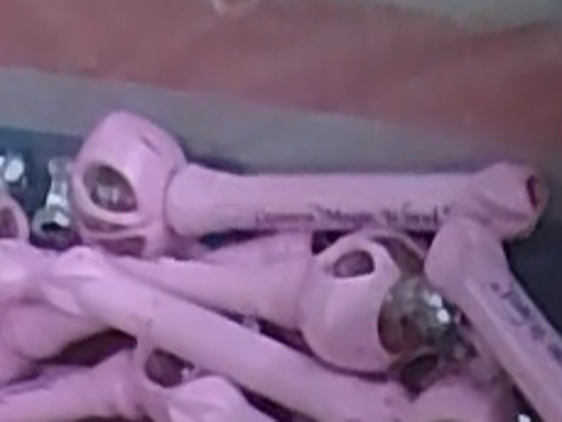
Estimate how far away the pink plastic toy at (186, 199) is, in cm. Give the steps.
Opposite edges: (68, 167), (530, 231)
Real size ≈ 31.6 cm
Size in the image = √((530 − 68)² + (231 − 167)²) = 466 px
Focal length ≈ 1370 px
Distance = focal length × real size / size in the image = 1370 × 31.6 / 466 = 92.9 cm
